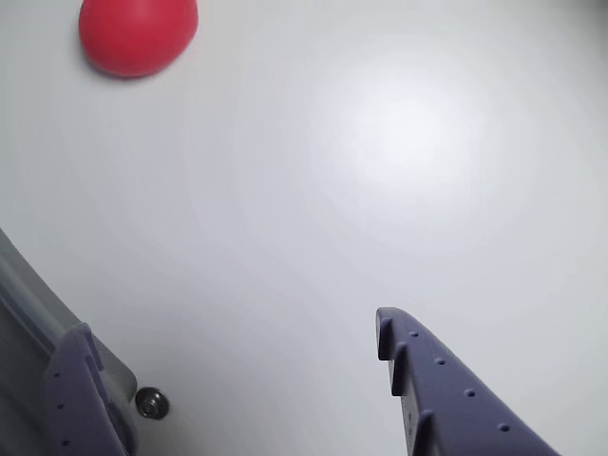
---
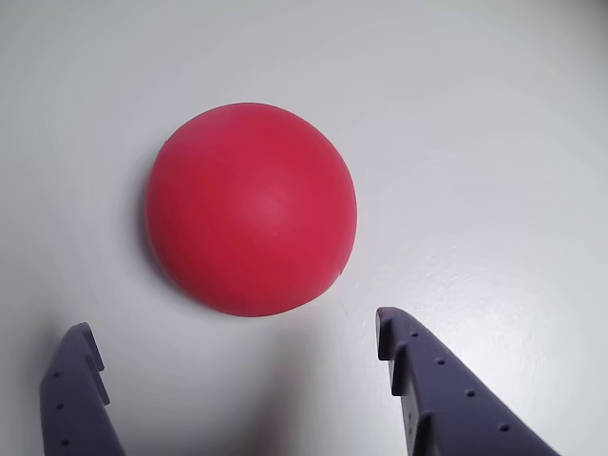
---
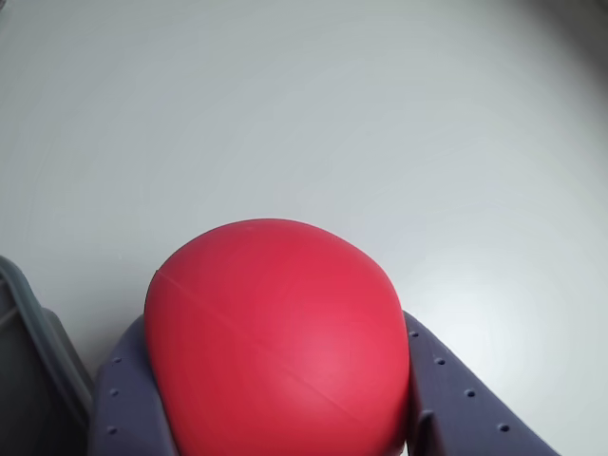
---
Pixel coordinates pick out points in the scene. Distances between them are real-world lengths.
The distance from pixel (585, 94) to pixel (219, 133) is 248 mm.
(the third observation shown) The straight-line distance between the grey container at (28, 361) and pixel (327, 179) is 209 mm.
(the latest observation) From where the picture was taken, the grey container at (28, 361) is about 239 mm away.
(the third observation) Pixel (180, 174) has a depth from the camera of 292 mm.
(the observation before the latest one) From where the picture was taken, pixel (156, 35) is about 225 mm away.
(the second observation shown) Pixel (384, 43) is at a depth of 224 mm.
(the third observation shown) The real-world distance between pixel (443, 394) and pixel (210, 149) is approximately 237 mm.
